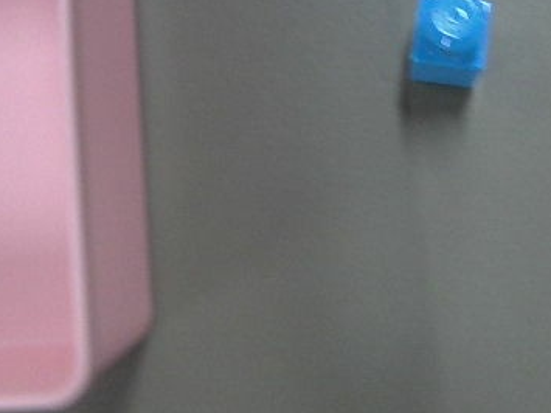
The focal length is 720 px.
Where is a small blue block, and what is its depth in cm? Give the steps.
Location: (449, 53)
Endpoints: (414, 31), (488, 40)
Apparent size = √((488 − 414)² + (40 − 31)²) = 75 px
Physical size ≈ 3.2 cm
Depth = focal length × physical size ÷ apparent size = 720 × 3.2 ÷ 75 = 30.7 cm
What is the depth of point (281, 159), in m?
0.354
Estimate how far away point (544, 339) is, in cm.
32.7
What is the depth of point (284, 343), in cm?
34.1
